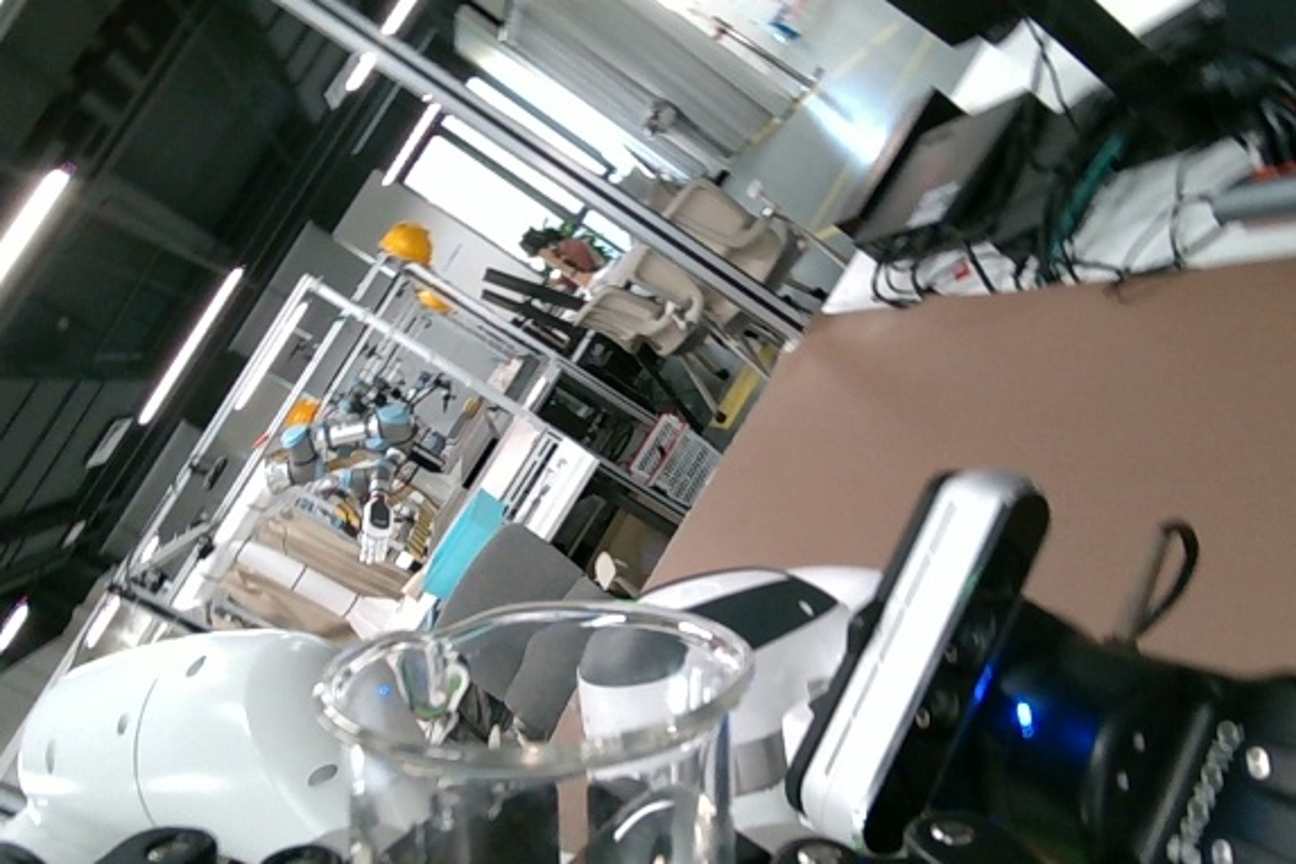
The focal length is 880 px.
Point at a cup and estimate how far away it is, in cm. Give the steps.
Position in the image: (543, 840)
Edge pixels: (351, 798), (729, 798)
Size in the image = 729 − 351 = 378 px
Physical size ≈ 4.3 cm
Depth = focal length × physical size / size in the image = 880 × 4.3 / 378 = 10.0 cm
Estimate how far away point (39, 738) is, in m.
0.427
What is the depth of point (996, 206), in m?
0.939
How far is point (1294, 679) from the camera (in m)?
0.243
